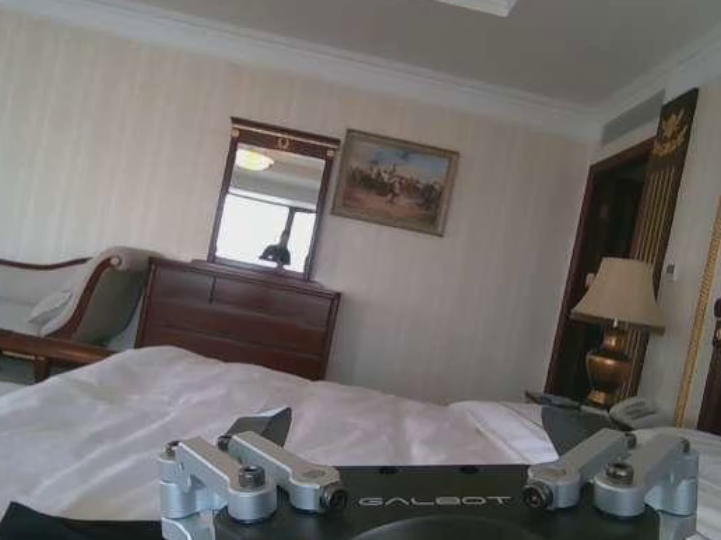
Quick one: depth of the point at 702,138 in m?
I'd estimate 2.49 m.
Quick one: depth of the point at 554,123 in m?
I'd estimate 3.73 m.
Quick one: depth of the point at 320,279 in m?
I'd estimate 3.68 m.
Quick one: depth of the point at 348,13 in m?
I'd estimate 3.13 m.
